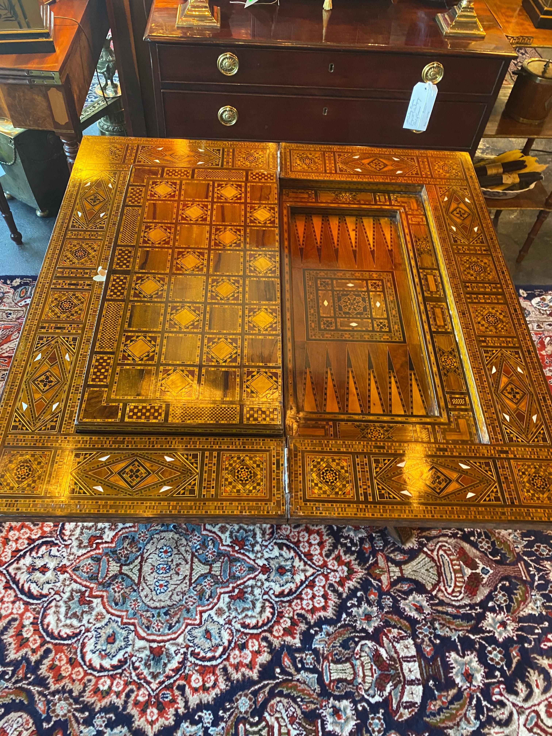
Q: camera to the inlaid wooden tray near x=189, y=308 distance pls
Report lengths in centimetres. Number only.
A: 121
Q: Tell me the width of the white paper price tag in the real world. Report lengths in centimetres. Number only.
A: 5
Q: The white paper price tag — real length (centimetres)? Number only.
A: 12
